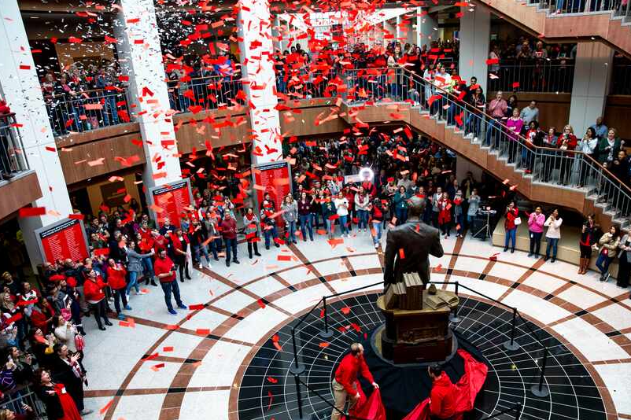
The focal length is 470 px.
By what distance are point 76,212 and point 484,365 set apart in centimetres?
967

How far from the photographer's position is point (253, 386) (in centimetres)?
736

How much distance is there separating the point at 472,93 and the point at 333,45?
1193cm

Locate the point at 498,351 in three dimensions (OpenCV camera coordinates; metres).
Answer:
(3.00, 2.33, 7.62)

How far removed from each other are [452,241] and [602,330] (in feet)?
14.5

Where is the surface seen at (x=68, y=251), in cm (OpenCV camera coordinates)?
(-546, 91, 1032)

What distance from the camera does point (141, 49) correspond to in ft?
36.5

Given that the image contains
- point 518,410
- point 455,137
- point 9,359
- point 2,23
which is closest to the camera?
point 518,410

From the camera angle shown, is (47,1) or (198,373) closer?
(198,373)

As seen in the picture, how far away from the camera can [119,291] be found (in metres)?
9.78

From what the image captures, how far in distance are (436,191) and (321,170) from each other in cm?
450

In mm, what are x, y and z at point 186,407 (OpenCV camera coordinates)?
(-1941, 2986, 7022)

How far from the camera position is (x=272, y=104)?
1319cm

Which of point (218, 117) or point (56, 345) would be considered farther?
point (218, 117)

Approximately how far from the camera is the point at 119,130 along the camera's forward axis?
11452 mm

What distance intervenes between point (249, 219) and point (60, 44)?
8542mm

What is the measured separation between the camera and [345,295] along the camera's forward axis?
9828 mm

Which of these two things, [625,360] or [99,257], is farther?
[99,257]

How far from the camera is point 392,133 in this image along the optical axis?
56.8 feet

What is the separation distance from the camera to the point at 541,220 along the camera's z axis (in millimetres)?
10606

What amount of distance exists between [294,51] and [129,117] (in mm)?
5900

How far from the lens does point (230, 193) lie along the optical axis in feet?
56.9

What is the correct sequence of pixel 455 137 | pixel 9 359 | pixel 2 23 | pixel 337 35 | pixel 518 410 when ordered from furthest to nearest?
pixel 337 35, pixel 455 137, pixel 2 23, pixel 9 359, pixel 518 410
